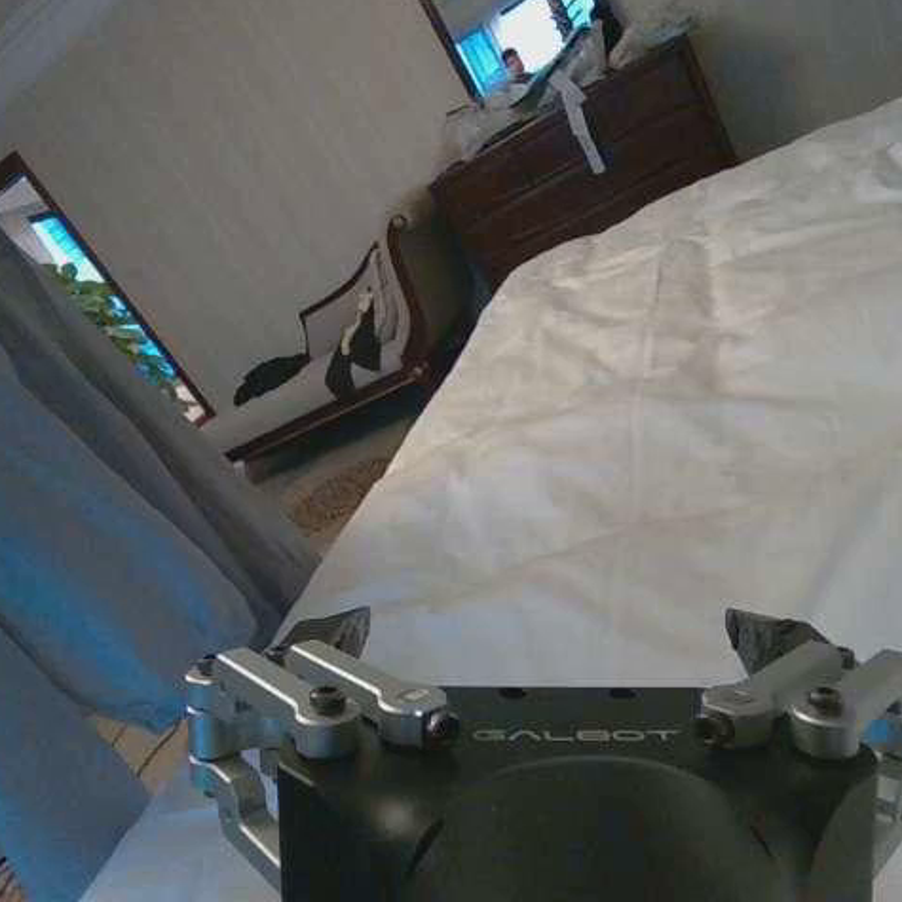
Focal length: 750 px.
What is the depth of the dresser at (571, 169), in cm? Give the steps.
Real span: about 114.3 cm
Endpoints: (457, 229), (710, 98)
Span in the image = sqrt((710 - 457)^2 + (229 - 98)^2) = 285 px
Distance from the camera = focal length * real span / span in the image = 750 * 114.3 / 285 = 300.8 cm
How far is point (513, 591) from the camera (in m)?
0.61
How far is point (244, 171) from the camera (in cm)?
381.1
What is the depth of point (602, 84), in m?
2.84
